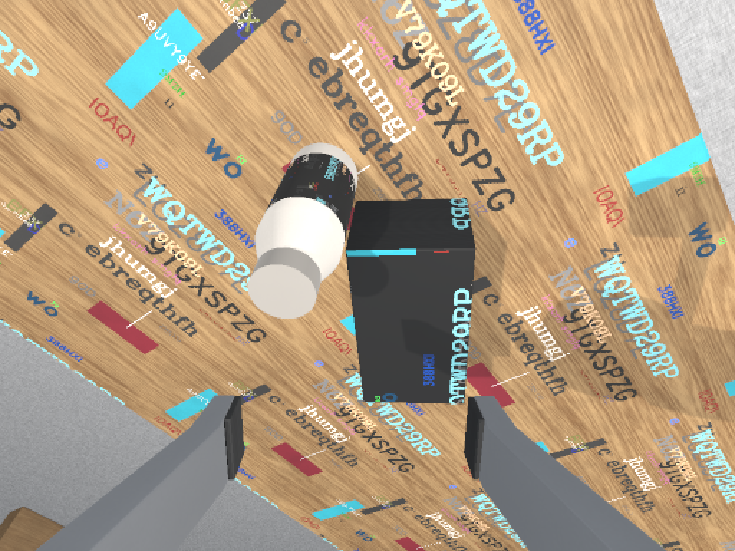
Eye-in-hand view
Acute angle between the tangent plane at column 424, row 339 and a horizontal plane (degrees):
0°
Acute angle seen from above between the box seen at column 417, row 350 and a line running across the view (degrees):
86°
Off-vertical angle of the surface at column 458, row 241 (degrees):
1°
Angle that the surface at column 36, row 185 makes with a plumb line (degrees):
90°
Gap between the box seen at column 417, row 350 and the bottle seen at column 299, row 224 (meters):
0.004 m
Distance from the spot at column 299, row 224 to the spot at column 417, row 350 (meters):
0.127 m
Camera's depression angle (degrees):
53°
